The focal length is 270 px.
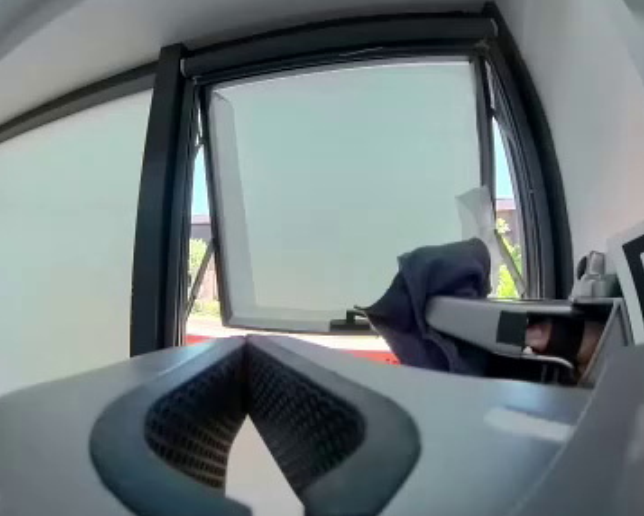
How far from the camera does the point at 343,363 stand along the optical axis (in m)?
0.094

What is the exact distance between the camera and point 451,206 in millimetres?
781

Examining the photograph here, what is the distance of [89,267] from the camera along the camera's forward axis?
0.754m

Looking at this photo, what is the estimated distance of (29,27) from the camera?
0.297m

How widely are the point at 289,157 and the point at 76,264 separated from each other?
87.7 centimetres

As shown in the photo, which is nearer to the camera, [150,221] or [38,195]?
[150,221]

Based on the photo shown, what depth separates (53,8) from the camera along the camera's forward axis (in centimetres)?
28.8

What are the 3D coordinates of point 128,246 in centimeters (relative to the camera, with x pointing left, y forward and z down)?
(61.9, 74.1, -1.8)

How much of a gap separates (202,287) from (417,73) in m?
0.936

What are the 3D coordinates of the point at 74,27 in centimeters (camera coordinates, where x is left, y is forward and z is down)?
(63.2, 36.3, -60.7)

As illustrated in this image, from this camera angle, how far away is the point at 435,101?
0.710 m

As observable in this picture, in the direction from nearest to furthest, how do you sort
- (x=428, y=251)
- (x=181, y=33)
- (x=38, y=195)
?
(x=428, y=251) < (x=181, y=33) < (x=38, y=195)

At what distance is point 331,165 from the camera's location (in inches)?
29.73

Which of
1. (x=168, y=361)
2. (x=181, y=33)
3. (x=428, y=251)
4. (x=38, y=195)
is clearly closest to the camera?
(x=168, y=361)

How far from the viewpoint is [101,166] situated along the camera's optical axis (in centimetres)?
71.6

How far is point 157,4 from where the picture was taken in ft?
1.307

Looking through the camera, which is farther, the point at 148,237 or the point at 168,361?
the point at 148,237

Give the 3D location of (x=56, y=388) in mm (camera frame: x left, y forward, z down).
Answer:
(71, 52, 42)

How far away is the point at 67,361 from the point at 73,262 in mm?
436

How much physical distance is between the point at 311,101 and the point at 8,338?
178.7 centimetres

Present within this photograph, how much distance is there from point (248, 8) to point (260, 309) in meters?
0.875

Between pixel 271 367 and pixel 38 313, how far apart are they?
137.7 centimetres

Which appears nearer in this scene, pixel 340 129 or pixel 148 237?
pixel 148 237
